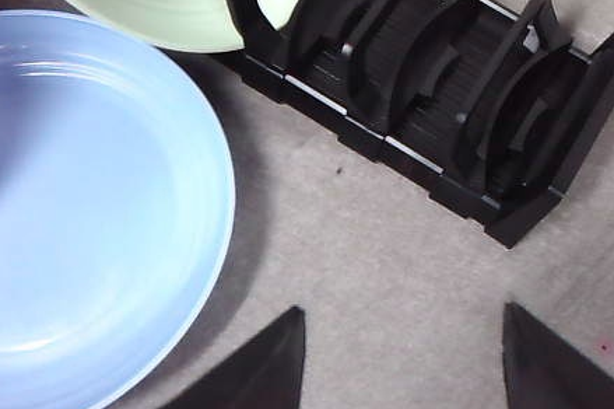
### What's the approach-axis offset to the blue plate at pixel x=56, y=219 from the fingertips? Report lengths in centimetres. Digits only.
17

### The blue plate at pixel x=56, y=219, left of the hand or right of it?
left

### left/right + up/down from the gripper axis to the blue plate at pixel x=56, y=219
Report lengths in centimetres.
left by 16, then down by 6

